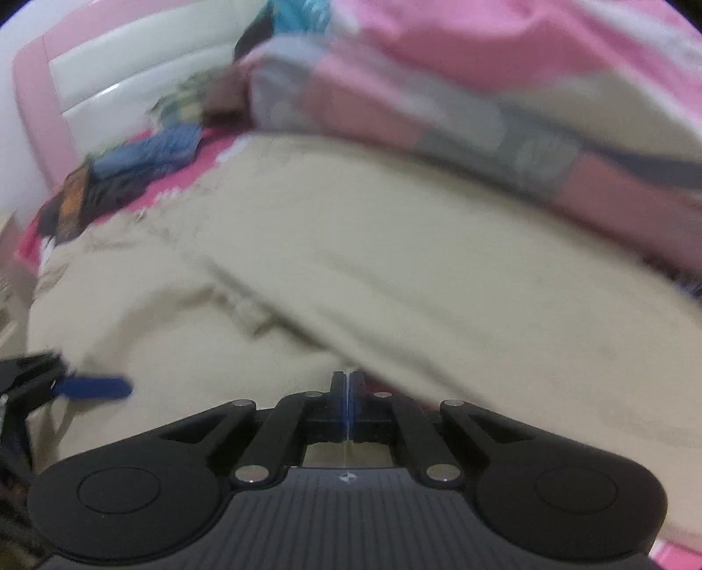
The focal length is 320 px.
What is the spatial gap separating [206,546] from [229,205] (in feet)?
1.032

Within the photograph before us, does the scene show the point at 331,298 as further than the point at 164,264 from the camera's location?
No

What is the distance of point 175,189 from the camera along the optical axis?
38.2 cm

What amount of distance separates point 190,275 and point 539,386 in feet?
0.807

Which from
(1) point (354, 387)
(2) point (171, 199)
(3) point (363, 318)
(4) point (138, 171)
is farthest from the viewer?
(4) point (138, 171)

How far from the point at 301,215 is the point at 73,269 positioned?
27.3 centimetres

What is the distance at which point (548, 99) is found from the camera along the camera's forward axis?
0.193 meters

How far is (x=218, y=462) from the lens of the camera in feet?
0.210

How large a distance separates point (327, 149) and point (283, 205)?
0.126 meters

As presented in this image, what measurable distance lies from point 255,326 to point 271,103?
1.383 feet

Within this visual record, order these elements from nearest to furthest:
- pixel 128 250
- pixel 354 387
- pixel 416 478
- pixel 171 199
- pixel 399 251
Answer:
pixel 416 478, pixel 354 387, pixel 399 251, pixel 128 250, pixel 171 199

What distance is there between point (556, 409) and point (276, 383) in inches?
5.78

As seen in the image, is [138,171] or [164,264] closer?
[164,264]

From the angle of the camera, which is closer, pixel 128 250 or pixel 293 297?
pixel 293 297

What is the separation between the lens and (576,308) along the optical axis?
0.176 metres

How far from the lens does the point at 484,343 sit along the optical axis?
0.163m

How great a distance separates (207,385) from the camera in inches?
6.89

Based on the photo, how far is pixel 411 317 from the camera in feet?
0.586

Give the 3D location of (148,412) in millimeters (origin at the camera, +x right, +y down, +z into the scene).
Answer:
(-121, 69, 166)

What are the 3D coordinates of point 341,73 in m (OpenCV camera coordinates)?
(-0.007, -0.267, 0.321)

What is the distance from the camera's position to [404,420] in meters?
0.084

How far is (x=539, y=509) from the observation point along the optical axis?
0.141 feet

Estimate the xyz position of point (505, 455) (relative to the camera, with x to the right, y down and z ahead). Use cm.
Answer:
(3.4, 3.4, 6.0)
